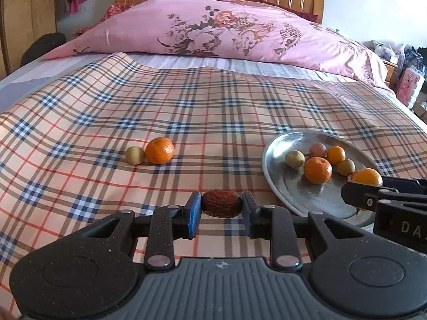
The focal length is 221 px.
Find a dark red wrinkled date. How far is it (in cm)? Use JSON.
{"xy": [221, 203], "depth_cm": 13.6}
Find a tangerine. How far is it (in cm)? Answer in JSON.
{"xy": [160, 150], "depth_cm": 30.5}
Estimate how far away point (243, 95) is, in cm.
51.3
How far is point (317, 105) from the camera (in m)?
0.510
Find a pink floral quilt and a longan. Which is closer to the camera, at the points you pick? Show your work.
Pink floral quilt: at (236, 31), depth ≈ 79.1 cm
Longan: at (134, 155), depth ≈ 30.2 cm
Depths: 30.2 < 79.1
Closer to the camera: longan
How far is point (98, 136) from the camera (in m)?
0.349
